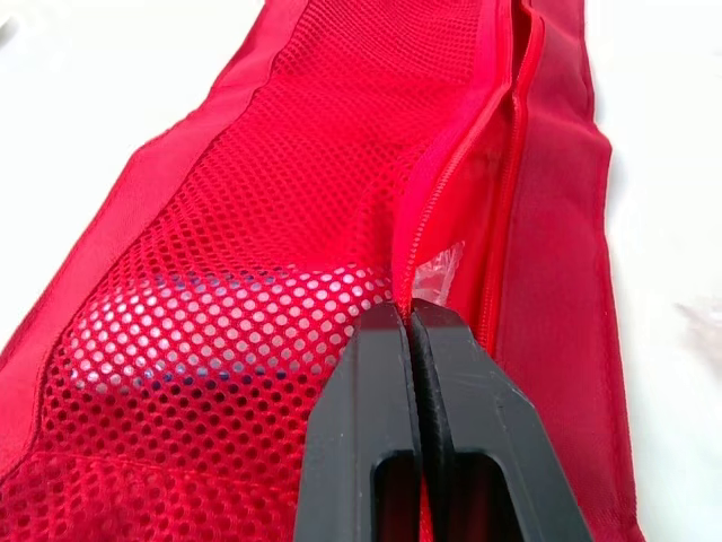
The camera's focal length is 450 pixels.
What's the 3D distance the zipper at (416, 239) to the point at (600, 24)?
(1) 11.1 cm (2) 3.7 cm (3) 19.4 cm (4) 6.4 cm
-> 3
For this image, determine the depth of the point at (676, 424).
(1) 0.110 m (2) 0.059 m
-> 1
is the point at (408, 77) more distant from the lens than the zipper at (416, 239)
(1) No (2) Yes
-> 2
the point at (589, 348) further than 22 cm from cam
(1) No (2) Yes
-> 1
